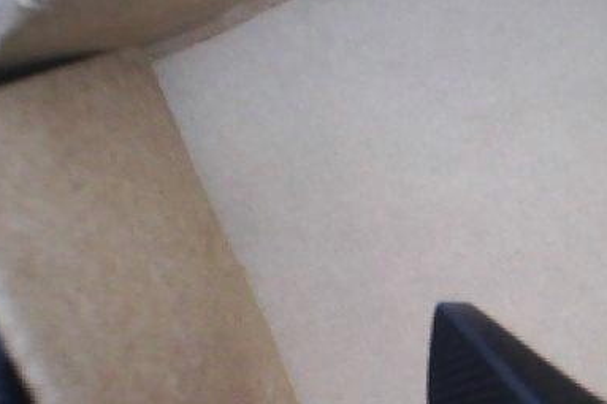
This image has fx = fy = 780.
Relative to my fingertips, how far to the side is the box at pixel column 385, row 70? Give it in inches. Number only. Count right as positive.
+1.5
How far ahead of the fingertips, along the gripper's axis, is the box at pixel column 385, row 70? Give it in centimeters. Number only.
8.6
